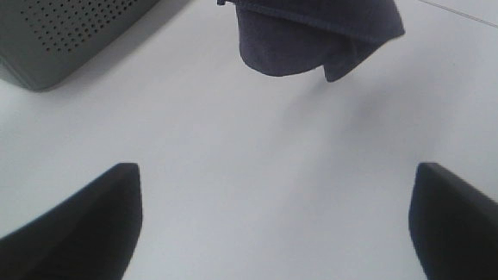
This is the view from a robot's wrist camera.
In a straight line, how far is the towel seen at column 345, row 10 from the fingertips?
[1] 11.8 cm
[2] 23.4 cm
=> [2]
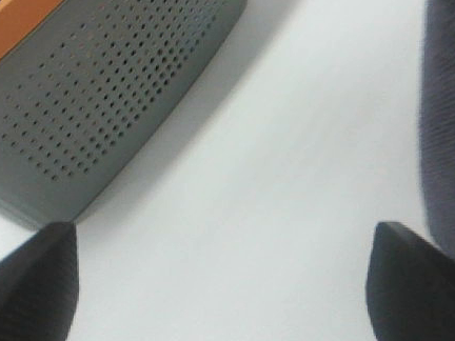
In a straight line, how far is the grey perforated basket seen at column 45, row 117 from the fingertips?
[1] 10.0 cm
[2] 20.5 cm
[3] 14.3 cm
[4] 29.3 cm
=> [4]
